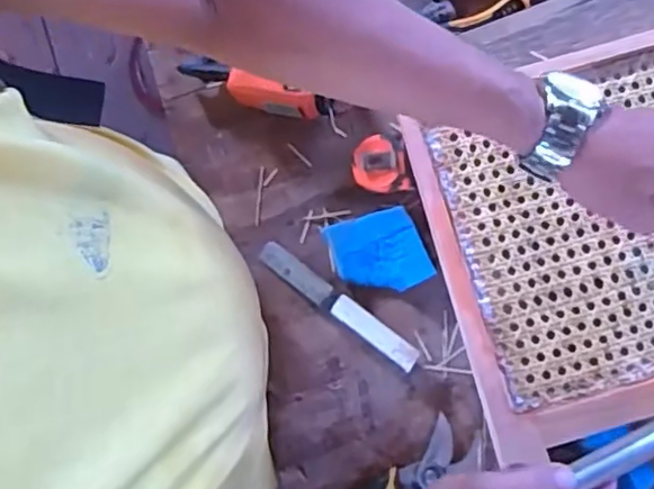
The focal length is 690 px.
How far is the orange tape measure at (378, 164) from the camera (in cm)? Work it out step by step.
Edges: (351, 165), (407, 165)
Actual span ~ 5.7 cm
Span in pixels = 407 - 351 = 56 px
Distance = focal length * actual span / span in pixels = 690 * 5.7 / 56 = 70.2 cm
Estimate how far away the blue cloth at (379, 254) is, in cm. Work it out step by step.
Edges: (332, 268), (422, 240)
Actual span ~ 9.5 cm
Span in pixels = sqrt((422 - 332)**2 + (268 - 240)**2) = 94 px
Distance = focal length * actual span / span in pixels = 690 * 9.5 / 94 = 69.7 cm
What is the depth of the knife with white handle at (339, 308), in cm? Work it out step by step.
Edges: (261, 249), (416, 364)
Actual span ~ 19.2 cm
Span in pixels = sqrt((416 - 261)**2 + (364 - 249)**2) = 193 px
Distance = focal length * actual span / span in pixels = 690 * 19.2 / 193 = 68.6 cm
